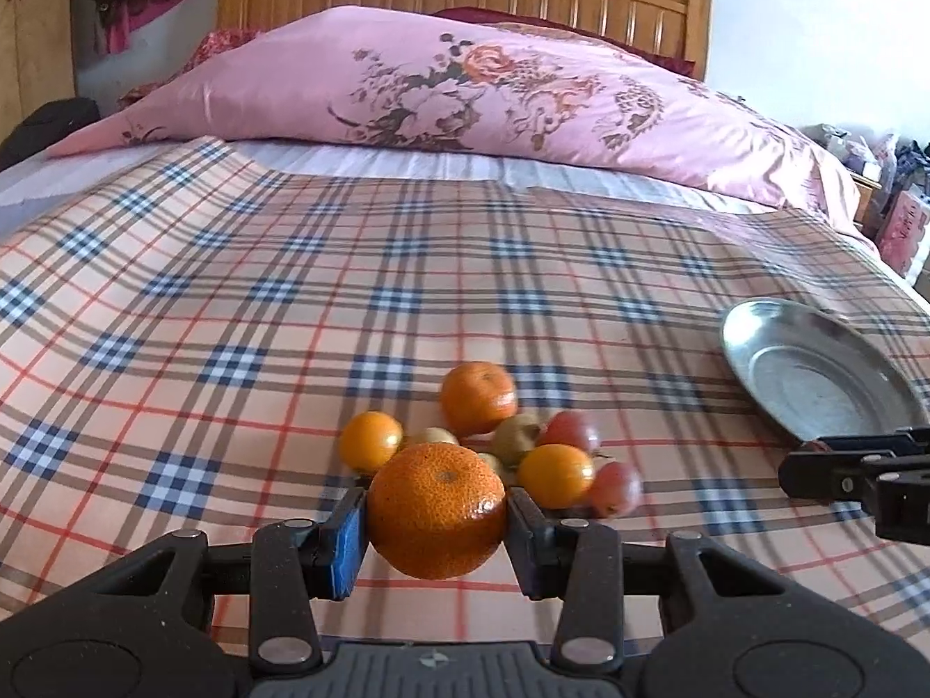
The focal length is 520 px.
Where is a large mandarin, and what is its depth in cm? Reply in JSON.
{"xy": [437, 509], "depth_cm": 12.8}
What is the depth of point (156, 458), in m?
0.26
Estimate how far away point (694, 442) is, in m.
0.29
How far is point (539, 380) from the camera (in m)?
0.33
